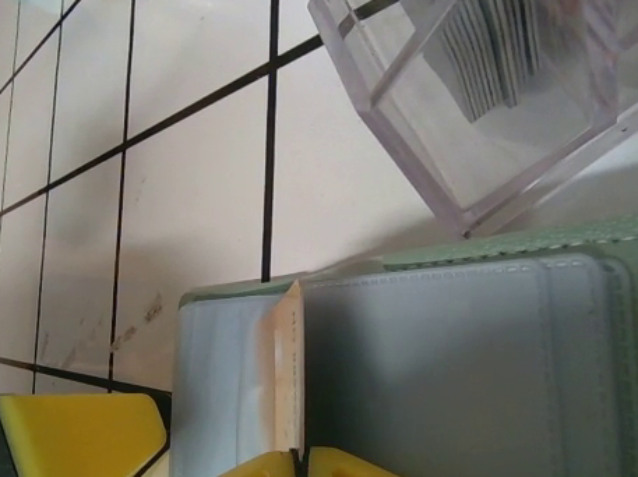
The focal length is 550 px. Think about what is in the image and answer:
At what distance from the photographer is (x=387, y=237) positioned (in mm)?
123

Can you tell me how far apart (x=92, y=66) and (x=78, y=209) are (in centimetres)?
7.2

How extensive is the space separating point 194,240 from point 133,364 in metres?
0.060

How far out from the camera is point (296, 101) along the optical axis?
15.3 cm

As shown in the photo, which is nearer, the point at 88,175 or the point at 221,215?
the point at 221,215

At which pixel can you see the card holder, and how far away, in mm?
(514, 356), 74 mm

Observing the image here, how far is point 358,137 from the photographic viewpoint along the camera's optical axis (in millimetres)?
134

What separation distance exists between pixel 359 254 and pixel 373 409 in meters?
0.046

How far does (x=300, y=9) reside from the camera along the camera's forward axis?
0.157 metres

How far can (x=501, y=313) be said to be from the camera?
76 millimetres

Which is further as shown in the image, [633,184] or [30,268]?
[30,268]

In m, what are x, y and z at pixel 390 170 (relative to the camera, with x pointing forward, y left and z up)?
(0.125, -0.016, 0.015)

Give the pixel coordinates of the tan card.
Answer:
(292,356)

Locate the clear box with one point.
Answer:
(500, 91)

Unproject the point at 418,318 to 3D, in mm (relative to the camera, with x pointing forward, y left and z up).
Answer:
(85, -15, -12)

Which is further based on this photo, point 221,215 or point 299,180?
point 221,215

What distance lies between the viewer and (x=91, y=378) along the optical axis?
231 millimetres

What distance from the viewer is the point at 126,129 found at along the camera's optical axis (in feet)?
0.776

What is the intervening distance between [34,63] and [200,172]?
9.48 inches

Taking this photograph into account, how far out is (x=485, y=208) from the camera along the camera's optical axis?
10.7 centimetres
